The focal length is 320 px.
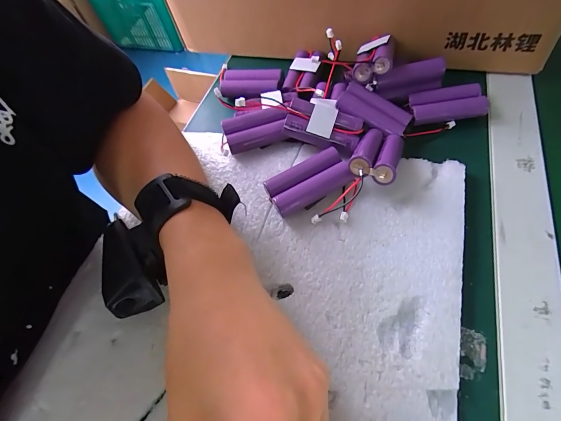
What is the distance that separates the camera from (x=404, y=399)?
0.580ft

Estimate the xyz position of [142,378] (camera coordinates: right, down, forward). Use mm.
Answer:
(-84, 102, 201)

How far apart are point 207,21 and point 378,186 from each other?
0.284m

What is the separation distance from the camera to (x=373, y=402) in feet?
0.586

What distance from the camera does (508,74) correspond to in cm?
31.8

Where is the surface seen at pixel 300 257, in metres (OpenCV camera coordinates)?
(0.015, 0.035, 0.236)

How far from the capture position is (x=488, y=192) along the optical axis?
0.253 metres

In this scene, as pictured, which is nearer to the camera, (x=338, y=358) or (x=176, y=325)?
(x=176, y=325)

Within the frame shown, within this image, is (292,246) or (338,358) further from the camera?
(292,246)

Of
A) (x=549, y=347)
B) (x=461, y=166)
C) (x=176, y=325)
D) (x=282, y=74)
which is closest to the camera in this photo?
(x=176, y=325)

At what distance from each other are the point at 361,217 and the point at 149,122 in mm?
186

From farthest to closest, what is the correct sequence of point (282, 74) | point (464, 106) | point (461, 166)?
point (282, 74)
point (464, 106)
point (461, 166)

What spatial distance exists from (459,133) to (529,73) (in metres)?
0.111

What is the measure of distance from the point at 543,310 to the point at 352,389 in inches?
5.31

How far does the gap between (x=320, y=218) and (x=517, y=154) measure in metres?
0.184

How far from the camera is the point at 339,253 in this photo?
0.759ft

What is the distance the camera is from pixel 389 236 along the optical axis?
23.1cm

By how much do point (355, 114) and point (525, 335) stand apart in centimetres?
20.8

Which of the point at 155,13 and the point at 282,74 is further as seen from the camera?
the point at 155,13

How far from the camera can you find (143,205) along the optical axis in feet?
0.699

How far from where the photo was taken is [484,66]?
1.043 ft

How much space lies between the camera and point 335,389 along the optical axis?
0.188m

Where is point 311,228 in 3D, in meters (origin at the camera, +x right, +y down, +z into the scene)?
(0.025, 0.014, 0.247)
